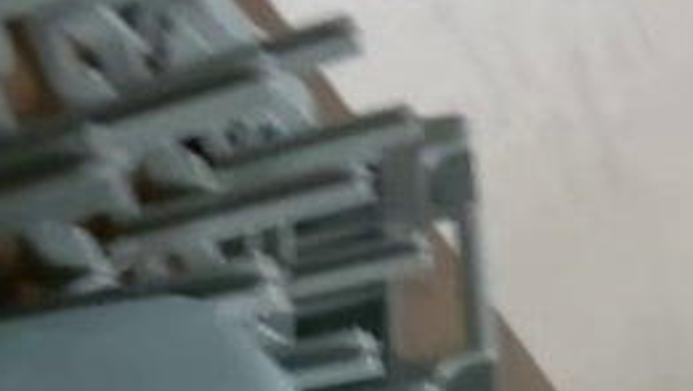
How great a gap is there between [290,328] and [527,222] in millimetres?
362

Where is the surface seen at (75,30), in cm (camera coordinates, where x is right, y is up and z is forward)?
(-8.8, 5.3, 29.1)

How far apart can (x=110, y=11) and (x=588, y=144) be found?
38.4 cm

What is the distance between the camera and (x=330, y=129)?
332mm

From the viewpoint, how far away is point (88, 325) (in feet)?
0.45

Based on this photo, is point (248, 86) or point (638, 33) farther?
point (638, 33)

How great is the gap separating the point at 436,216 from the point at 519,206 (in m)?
0.31

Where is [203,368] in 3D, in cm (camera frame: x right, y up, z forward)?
(-2.2, -2.7, 13.3)

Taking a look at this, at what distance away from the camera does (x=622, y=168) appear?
2.024 ft

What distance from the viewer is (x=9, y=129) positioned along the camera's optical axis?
0.784 ft

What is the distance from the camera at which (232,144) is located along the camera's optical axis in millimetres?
353

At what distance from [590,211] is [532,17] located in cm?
22.9

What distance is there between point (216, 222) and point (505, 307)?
0.58 metres

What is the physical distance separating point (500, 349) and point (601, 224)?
0.571 feet

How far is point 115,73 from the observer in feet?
1.00

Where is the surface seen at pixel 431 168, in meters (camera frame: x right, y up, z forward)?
(0.037, 0.011, 0.369)

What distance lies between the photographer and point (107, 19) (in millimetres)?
292

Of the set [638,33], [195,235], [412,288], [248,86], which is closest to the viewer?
[248,86]

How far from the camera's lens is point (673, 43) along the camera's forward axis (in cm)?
50.7

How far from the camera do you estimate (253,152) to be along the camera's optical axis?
1.119 ft

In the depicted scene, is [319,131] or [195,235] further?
[319,131]

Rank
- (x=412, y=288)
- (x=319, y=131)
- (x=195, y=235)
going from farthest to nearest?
(x=412, y=288), (x=319, y=131), (x=195, y=235)
